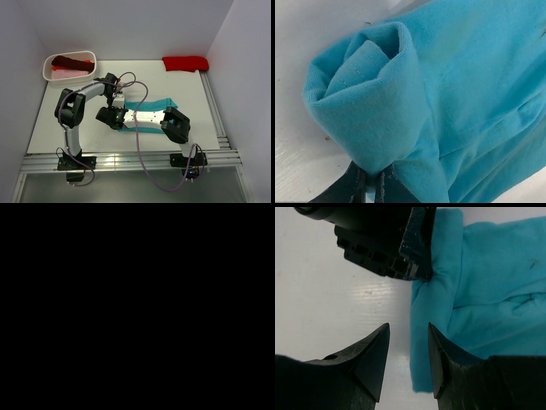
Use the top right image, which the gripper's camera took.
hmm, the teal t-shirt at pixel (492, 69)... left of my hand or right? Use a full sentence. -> The lateral correction needed for the teal t-shirt at pixel (492, 69) is to the right.
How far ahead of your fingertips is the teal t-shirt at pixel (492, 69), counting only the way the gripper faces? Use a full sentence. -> To be level with the teal t-shirt at pixel (492, 69), the gripper must still advance 0.046 m.
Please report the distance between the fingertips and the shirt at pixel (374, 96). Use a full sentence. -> The shirt at pixel (374, 96) sits 0.057 m from the gripper's fingertips.
